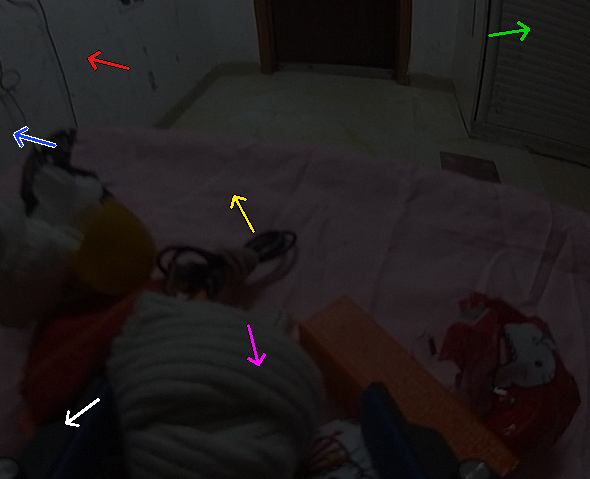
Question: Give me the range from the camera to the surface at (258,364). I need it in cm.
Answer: 9.1

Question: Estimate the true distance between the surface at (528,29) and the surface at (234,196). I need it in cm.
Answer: 182.1

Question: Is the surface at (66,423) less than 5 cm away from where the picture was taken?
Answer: No.

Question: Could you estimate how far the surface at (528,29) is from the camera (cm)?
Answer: 141.5

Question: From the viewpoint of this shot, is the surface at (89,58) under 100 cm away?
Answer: No.

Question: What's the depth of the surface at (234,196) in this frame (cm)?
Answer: 24.4

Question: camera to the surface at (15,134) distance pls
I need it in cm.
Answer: 102.0

